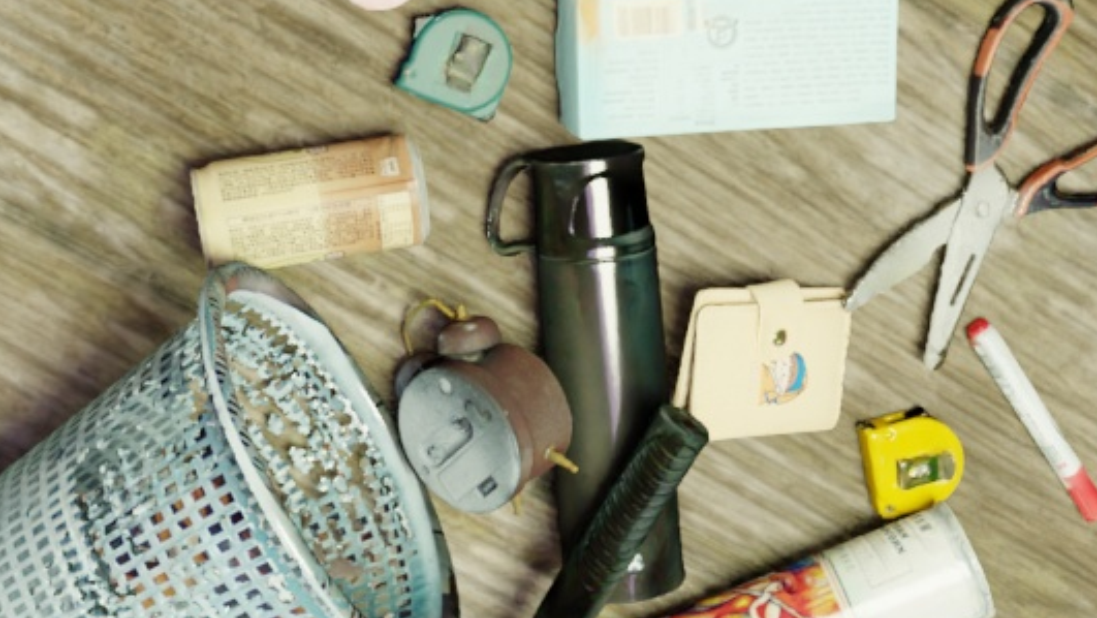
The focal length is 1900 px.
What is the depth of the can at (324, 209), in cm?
97.4
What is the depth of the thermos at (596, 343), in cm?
102.5
